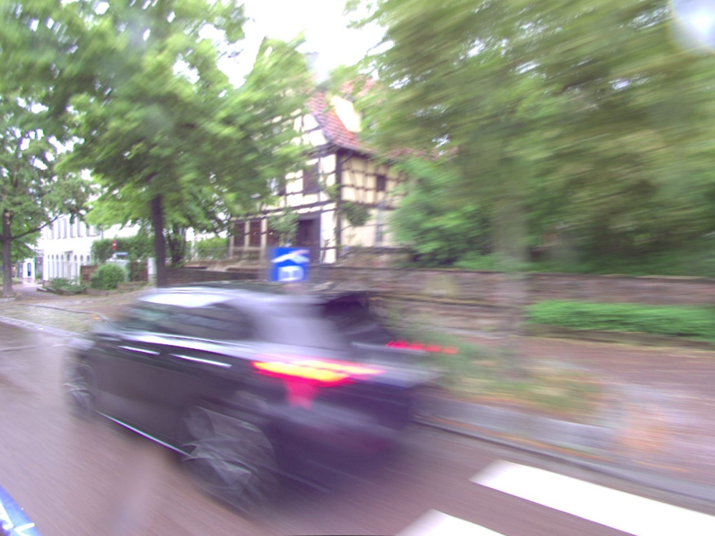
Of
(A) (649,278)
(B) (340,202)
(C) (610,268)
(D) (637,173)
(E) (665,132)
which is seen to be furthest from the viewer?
(B) (340,202)

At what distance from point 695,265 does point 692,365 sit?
401 centimetres

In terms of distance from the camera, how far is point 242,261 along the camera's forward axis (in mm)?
23299

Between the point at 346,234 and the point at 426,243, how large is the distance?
7.77 m

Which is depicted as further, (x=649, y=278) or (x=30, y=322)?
(x=30, y=322)

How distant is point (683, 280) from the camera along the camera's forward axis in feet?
26.0

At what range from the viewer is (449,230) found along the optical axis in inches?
429

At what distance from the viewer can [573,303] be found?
8.95m

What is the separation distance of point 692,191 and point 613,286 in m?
1.99

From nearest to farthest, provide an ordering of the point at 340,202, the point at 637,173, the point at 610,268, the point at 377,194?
1. the point at 637,173
2. the point at 610,268
3. the point at 340,202
4. the point at 377,194

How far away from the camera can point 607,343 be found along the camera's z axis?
8.03 m

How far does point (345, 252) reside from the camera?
60.5 feet

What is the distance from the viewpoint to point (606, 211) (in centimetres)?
803

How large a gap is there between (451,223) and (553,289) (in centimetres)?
275

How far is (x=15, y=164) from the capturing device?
2269cm

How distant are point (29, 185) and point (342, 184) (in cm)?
2111

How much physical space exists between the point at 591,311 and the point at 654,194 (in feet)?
7.39

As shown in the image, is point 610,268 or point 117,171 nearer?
point 610,268

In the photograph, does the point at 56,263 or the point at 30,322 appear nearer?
the point at 30,322

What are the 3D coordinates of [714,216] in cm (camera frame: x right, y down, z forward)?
(642, -89, 826)

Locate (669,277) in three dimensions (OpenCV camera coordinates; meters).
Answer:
(5.72, 0.17, 8.40)

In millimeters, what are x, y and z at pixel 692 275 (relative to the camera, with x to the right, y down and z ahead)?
(5970, 137, 8175)

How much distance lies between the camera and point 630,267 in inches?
353
